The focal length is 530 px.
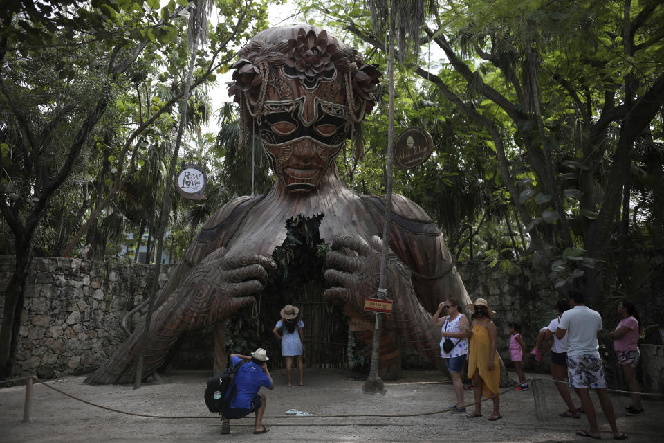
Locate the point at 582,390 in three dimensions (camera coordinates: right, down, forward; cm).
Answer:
(227, 153, 479)

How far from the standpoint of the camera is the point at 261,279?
293 inches

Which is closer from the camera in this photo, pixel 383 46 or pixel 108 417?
pixel 108 417

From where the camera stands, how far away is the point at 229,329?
781 centimetres

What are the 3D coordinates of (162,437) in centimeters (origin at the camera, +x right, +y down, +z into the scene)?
(-153, 196, 480)

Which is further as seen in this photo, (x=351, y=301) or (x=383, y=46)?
(x=383, y=46)

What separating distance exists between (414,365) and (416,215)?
3742 millimetres

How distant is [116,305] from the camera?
32.9ft

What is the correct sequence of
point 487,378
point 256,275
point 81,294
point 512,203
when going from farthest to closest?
point 512,203 > point 81,294 > point 256,275 > point 487,378

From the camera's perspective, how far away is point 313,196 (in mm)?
8422

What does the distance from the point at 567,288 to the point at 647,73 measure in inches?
133

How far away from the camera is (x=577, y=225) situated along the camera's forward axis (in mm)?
9031

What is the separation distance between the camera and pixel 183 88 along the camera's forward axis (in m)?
10.9

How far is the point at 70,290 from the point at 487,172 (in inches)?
368

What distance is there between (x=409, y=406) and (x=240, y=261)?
9.81 ft

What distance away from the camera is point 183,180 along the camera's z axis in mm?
7891

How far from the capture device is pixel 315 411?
6.01 metres

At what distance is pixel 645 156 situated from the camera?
11117 mm

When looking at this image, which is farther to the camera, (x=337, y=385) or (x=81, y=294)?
(x=81, y=294)

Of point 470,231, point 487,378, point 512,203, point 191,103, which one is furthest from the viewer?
point 470,231

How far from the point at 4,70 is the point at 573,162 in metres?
8.85

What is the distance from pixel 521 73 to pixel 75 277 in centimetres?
834

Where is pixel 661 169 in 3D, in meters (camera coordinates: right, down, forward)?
(6.74, -1.05, 10.82)
